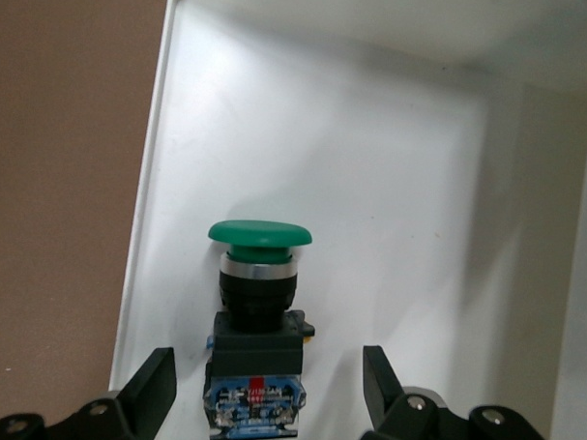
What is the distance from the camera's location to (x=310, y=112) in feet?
0.538

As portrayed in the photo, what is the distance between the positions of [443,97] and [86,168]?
20.2 cm

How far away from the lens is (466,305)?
181 millimetres

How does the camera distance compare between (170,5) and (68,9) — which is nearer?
(170,5)

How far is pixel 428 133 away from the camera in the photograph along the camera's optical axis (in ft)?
0.571

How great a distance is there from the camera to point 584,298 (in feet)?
0.421

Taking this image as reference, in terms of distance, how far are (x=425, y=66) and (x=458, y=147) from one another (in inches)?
1.61

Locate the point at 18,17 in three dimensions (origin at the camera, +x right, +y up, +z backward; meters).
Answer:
(-0.157, 0.115, -0.212)

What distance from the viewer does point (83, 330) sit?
0.748 ft

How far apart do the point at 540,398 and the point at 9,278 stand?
0.301 m

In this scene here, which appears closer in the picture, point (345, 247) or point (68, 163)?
point (345, 247)

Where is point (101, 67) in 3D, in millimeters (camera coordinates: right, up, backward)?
(-115, 91, -222)

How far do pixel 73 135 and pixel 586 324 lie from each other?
0.264 metres

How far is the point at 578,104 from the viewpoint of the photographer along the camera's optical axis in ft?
0.605

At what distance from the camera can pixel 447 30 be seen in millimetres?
153

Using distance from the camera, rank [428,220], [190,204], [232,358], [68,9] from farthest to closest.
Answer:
[68,9], [428,220], [190,204], [232,358]

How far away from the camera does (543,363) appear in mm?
189

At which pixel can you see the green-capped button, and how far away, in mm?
(260,235), 131 mm
